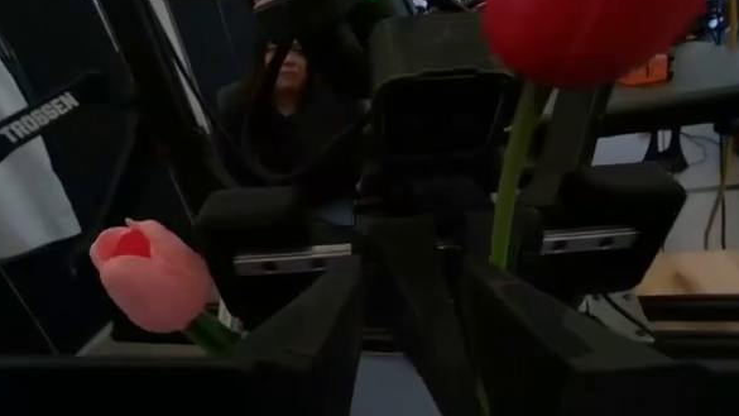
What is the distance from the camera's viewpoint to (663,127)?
653 millimetres

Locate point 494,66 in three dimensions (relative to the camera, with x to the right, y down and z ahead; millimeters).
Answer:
(42, -48, 137)

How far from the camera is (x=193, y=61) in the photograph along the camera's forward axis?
284.9 cm

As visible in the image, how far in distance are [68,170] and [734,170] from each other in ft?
11.798

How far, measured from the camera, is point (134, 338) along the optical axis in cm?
62.2

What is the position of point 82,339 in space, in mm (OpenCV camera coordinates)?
(-1456, 667, 2099)

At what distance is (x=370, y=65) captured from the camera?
15.1cm

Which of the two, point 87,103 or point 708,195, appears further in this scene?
point 708,195

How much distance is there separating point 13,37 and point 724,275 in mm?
2694

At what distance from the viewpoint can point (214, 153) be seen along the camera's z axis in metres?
0.451

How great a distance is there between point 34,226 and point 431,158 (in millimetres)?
2344

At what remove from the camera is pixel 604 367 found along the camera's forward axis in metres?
0.053

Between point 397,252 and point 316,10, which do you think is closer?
point 397,252

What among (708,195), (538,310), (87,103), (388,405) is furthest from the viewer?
(708,195)

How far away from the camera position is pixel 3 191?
5.906ft

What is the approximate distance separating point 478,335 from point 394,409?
1.179 feet

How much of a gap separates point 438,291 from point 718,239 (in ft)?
7.332

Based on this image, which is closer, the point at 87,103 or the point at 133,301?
the point at 133,301

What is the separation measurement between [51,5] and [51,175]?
85.9 cm

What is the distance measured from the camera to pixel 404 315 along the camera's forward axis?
133 mm

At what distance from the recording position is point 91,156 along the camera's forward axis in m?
2.207

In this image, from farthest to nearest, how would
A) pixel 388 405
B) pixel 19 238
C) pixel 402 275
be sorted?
pixel 19 238 → pixel 388 405 → pixel 402 275

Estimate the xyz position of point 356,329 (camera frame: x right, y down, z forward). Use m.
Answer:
(-0.003, 0.028, 0.096)
